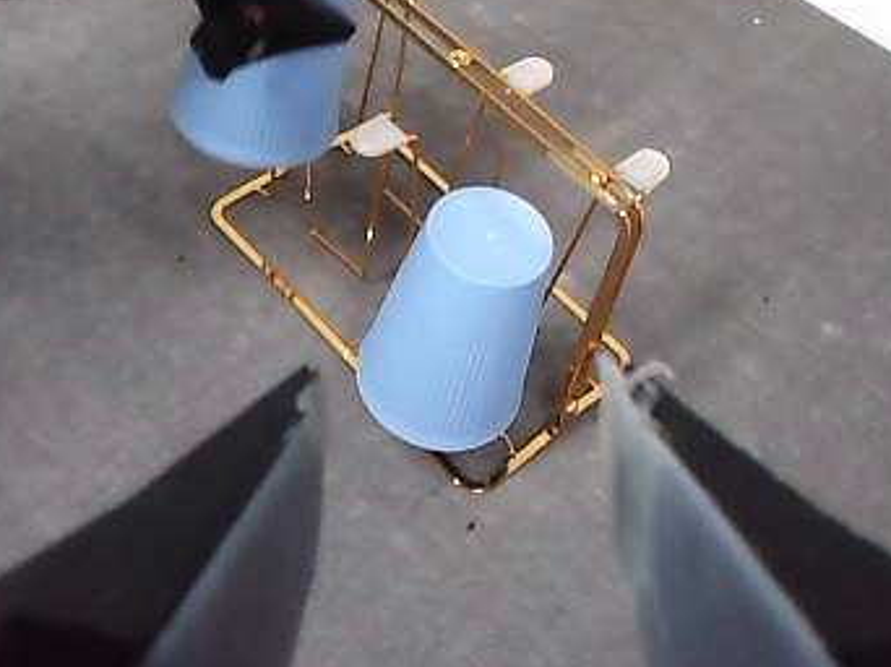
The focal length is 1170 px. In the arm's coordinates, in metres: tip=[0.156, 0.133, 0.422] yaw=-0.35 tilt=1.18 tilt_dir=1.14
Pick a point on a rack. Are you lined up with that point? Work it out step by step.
Rack: pixel (506, 105)
Spot straight below the gripper: below the image
Offset right in the image ≈ 0.057 m
Offset up in the image ≈ 0.330 m
Image right, in the arm's axes = (cos(yaw), sin(yaw)) = (cos(-0.35), sin(-0.35)) = (0.939, -0.343)
Image up, in the arm's axes = (-sin(yaw), cos(yaw)) = (0.343, 0.939)
Move = offset right × image right + offset up × image up = 0.057 × (0.939, -0.343) + 0.330 × (0.343, 0.939) = (0.167, 0.290) m
New position = tip + move = (0.156, 0.133) + (0.167, 0.290) = (0.323, 0.423) m
Distance to move = √(0.167² + 0.290²) = 0.335 m
Lined up (within 0.02 m)? 0.335 ≥ 0.02, so no
